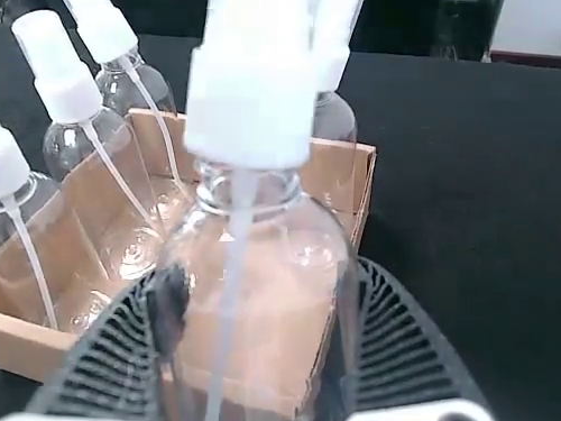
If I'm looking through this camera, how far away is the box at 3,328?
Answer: Approx. 21.5 centimetres
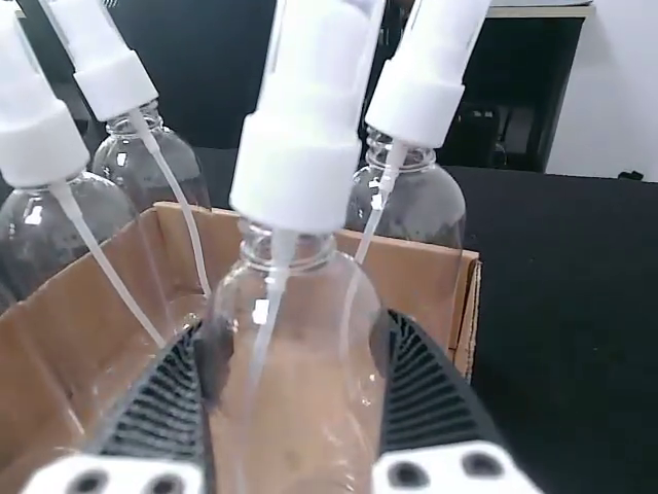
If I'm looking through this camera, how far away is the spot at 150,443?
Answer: Approx. 8.5 centimetres
